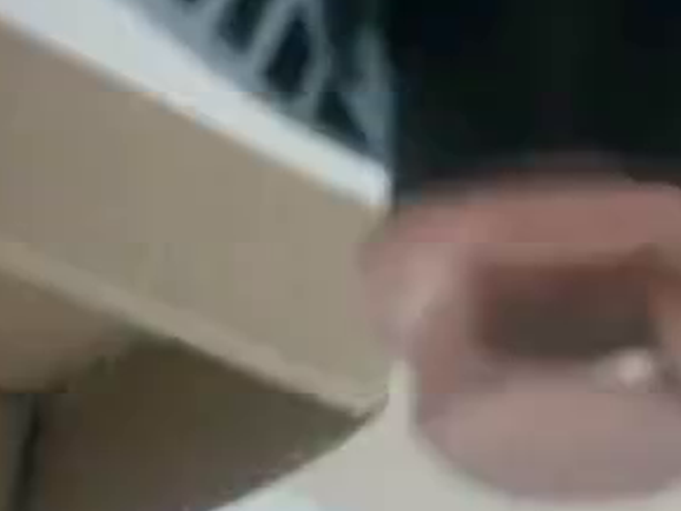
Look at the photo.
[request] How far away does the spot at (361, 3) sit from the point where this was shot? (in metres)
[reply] 0.139 m
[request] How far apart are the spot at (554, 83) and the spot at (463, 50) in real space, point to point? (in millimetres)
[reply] 13 mm
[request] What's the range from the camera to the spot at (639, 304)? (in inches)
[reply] 4.3 in
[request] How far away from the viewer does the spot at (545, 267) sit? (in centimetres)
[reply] 11.5 cm
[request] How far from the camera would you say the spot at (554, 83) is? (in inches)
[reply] 4.6 in
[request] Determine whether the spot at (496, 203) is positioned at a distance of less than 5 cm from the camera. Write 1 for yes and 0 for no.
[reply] 0
